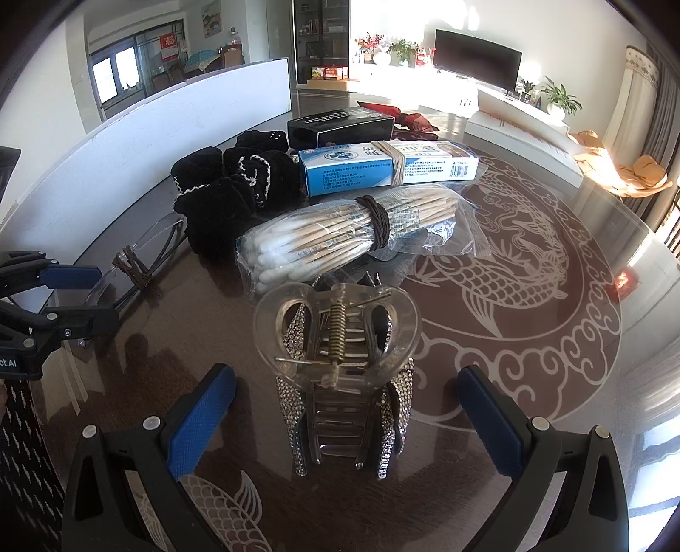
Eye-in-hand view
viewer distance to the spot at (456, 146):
19 centimetres
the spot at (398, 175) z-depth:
18 centimetres
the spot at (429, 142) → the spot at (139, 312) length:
26 centimetres
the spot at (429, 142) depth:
19 centimetres
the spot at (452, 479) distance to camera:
8 centimetres
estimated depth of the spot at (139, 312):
13 centimetres
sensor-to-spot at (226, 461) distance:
9 centimetres
